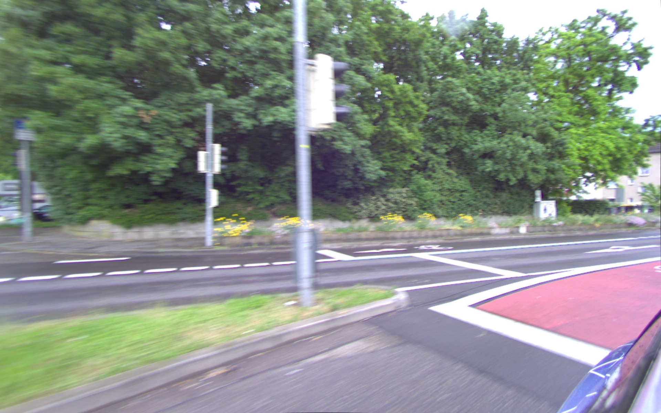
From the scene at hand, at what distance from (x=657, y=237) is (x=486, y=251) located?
1072 centimetres

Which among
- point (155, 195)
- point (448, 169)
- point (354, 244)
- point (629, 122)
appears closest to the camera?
point (354, 244)

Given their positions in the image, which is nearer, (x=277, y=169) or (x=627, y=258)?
(x=627, y=258)

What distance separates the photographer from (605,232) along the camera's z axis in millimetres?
18527

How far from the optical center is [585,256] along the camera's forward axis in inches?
382

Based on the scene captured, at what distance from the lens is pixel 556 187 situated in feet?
87.7

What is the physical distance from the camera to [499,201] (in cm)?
2156

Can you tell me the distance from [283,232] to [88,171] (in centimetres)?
670

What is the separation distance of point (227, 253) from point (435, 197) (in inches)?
481

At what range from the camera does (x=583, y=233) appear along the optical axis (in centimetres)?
1718

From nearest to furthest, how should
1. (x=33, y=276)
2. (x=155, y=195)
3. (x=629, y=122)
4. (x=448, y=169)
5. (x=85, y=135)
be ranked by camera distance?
1. (x=33, y=276)
2. (x=85, y=135)
3. (x=155, y=195)
4. (x=448, y=169)
5. (x=629, y=122)

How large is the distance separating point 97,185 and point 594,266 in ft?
48.6

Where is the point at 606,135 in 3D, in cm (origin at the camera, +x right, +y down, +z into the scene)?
(1795, -411, 2185)

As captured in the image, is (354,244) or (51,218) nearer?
(354,244)

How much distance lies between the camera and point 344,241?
11767 millimetres

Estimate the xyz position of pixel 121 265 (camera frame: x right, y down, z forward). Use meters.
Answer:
(-4.68, 1.39, 7.82)

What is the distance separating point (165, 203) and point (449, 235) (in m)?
11.4

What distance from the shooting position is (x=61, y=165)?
12.4m

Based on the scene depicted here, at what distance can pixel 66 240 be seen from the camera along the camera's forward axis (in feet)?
38.2

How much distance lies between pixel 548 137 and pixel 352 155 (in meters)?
13.6

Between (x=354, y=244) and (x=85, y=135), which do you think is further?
(x=354, y=244)

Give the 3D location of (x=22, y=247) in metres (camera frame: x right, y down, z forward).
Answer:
(-8.76, 1.25, 9.85)

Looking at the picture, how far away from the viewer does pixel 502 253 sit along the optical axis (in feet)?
33.3
